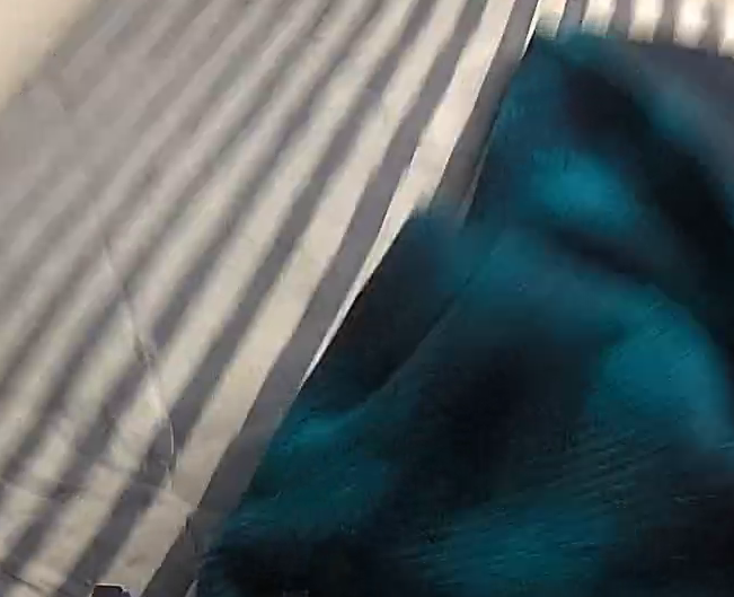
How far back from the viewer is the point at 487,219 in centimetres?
20.7

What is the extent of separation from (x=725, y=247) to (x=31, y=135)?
0.915ft

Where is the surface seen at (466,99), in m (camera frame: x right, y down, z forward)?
(0.040, -0.075, 0.259)

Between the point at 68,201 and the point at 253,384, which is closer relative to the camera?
the point at 253,384

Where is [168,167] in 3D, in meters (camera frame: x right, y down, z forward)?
(-0.073, -0.051, 0.256)

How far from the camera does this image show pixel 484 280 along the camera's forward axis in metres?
0.183

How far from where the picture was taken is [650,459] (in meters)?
0.150

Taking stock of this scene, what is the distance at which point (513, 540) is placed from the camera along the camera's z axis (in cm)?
14.3

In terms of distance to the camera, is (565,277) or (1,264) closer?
(565,277)

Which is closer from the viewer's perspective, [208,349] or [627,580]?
[627,580]

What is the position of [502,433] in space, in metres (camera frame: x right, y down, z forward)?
(0.032, 0.030, 0.160)

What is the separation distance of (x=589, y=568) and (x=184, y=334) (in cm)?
13.4

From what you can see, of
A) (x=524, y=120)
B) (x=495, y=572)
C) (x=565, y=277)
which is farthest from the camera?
(x=524, y=120)

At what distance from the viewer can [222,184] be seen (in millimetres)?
246

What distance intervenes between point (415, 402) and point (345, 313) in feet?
0.157

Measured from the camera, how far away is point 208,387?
0.643 feet

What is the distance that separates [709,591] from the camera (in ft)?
0.451

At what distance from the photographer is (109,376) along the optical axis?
20.2cm

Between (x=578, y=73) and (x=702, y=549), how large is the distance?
16.7cm

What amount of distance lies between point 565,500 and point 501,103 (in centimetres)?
15.3

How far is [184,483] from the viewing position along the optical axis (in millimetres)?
179

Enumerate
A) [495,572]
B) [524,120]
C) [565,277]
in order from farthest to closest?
1. [524,120]
2. [565,277]
3. [495,572]
